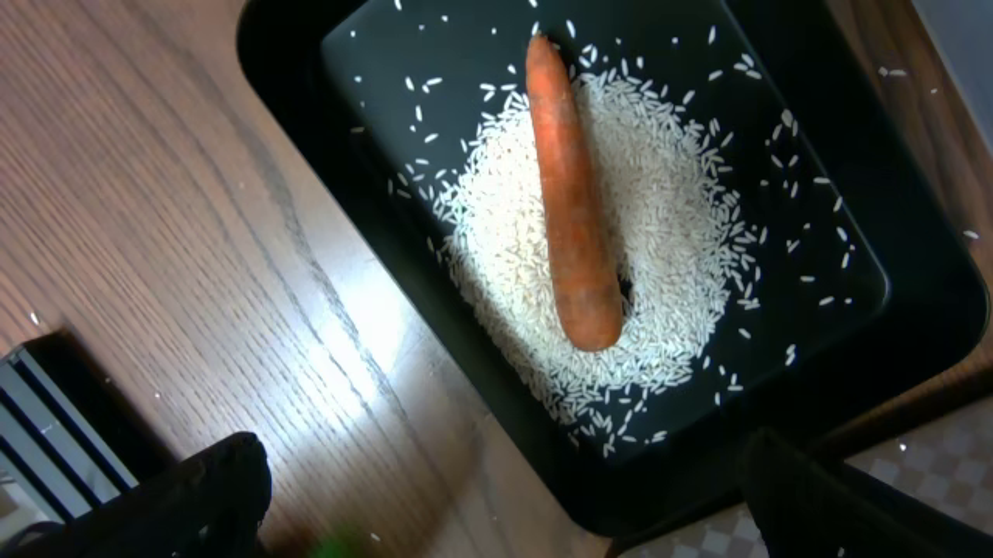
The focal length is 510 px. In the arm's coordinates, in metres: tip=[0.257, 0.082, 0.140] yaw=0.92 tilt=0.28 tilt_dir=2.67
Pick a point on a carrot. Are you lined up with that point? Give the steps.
Carrot: pixel (581, 261)
Going straight down, the gripper lands at: (514, 294)
Offset right in the image ~ 0.028 m
Offset up in the image ~ 0.020 m
Image right, in the arm's axes = (cos(yaw), sin(yaw)) = (cos(0.92), sin(0.92)) = (0.606, 0.796)
Image up, in the arm's axes = (-sin(yaw), cos(yaw)) = (-0.796, 0.606)
Move = offset right * image right + offset up * image up = 0.028 * (0.606, 0.796) + 0.020 * (-0.796, 0.606) = (0.001, 0.034) m
Goal = tip + move = (0.257, 0.082) + (0.001, 0.034) = (0.258, 0.116) m
Distance to move = sqrt(0.001**2 + 0.034**2) = 0.034 m
Lined up (within 0.02 m)? 0.034 >= 0.02, so no
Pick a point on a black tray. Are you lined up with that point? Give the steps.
Black tray: pixel (919, 309)
Going straight down, the gripper lands at: (514, 294)
Offset right in the image ~ 0.176 m
Offset up in the image ~ 0.000 m
Image right, in the arm's axes = (cos(yaw), sin(yaw)) = (cos(0.92), sin(0.92)) = (0.606, 0.796)
Image up, in the arm's axes = (-sin(yaw), cos(yaw)) = (-0.796, 0.606)
Move = offset right * image right + offset up * image up = 0.176 * (0.606, 0.796) + 0.000 * (-0.796, 0.606) = (0.107, 0.140) m
Goal = tip + move = (0.257, 0.082) + (0.107, 0.140) = (0.364, 0.222) m
Distance to move = sqrt(0.107**2 + 0.140**2) = 0.176 m
Lined up (within 0.02 m)? 0.176 >= 0.02, so no
